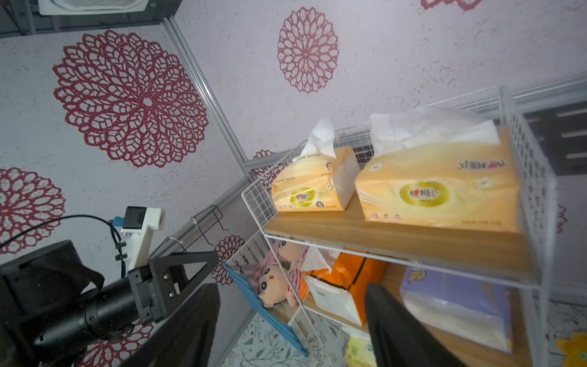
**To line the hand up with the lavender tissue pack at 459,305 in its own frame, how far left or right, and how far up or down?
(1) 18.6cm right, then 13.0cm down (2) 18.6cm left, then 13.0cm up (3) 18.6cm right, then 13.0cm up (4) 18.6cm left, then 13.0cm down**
1

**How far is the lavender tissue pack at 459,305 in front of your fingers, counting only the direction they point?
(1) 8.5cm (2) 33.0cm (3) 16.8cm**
1

